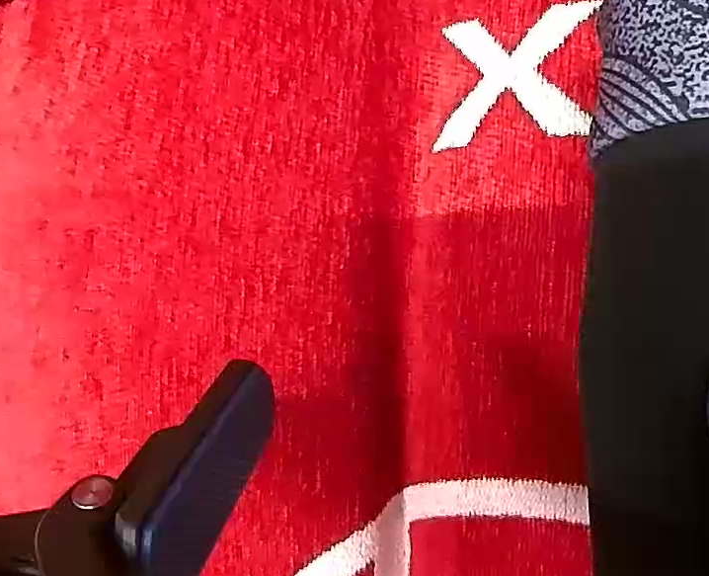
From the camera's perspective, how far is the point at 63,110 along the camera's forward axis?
246 millimetres

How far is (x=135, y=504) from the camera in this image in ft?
0.27

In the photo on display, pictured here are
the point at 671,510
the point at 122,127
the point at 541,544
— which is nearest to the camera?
the point at 671,510

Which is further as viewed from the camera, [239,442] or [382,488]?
[382,488]

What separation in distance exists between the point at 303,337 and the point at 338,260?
0.03 meters

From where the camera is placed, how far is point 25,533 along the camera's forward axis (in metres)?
0.08

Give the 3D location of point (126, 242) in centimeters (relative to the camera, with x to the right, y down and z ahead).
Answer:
(-9.0, -1.5, 22.9)

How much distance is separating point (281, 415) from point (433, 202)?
0.305ft

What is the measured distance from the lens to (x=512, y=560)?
18.2 cm

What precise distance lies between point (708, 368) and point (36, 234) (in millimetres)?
254

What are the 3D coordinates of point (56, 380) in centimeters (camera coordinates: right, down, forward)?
(-12.6, 4.2, 23.2)

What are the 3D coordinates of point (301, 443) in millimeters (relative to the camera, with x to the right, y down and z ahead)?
(-20, 55, 211)

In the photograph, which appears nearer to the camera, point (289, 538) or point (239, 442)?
point (239, 442)

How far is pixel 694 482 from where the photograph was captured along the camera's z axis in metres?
0.10

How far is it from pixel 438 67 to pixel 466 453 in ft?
0.46

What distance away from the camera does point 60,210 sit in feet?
0.79

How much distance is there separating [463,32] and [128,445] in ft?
0.67

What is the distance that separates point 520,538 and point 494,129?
0.14 metres

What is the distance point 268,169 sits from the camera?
222 millimetres

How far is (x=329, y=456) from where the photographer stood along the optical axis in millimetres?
211

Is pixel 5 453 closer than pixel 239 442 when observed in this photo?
No

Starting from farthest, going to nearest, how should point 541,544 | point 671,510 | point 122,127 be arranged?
1. point 122,127
2. point 541,544
3. point 671,510

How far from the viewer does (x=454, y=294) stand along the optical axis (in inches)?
8.07
